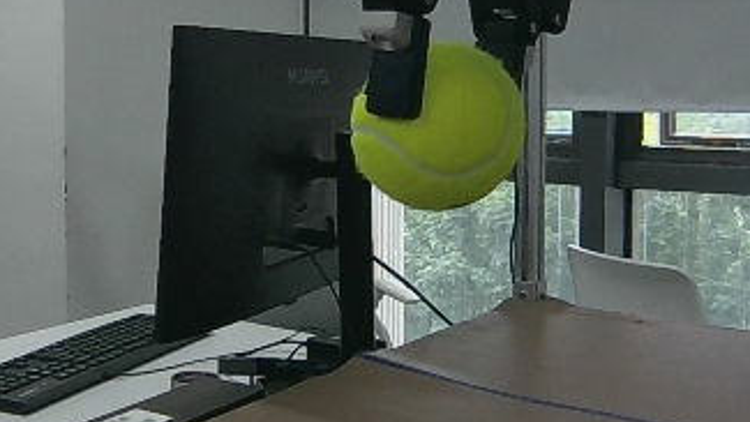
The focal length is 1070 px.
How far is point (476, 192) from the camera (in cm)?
39.6
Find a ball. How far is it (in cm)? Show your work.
Position in the image: (444, 157)
Opposite edges: (369, 180), (513, 83)
Apparent span = √((513 − 369)² + (180 − 83)²) = 174 px
True span ≈ 6.5 cm
Distance from the camera = focal length × true span / apparent span = 1070 × 6.5 / 174 = 40.0 cm
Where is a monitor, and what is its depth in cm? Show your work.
Position in the image: (259, 238)
Opposite edges: (264, 312), (281, 36)
Apparent span = √((281 − 264)² + (312 − 36)²) = 277 px
True span ≈ 31.4 cm
Distance from the camera = focal length × true span / apparent span = 1070 × 31.4 / 277 = 121.3 cm
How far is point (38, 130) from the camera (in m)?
2.483
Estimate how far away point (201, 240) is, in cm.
110.0
